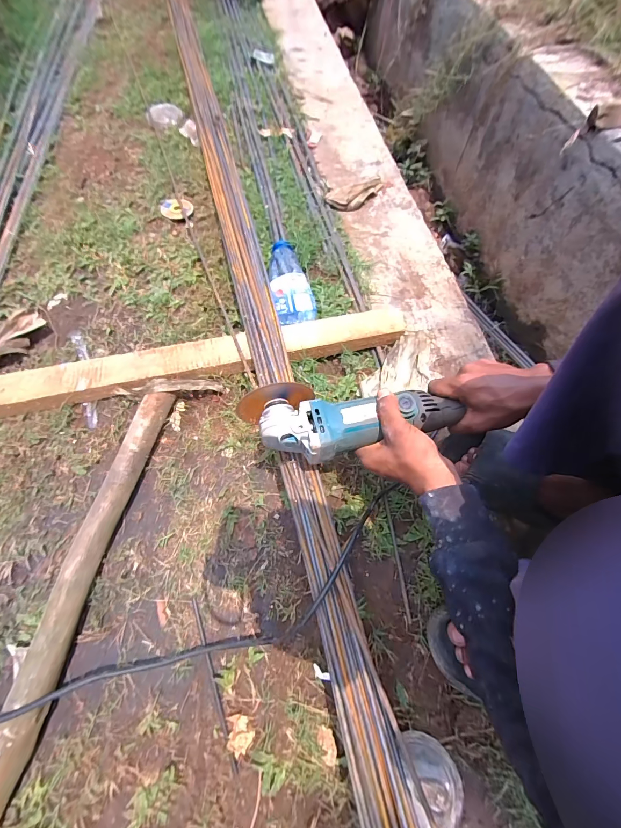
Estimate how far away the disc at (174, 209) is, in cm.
72.8
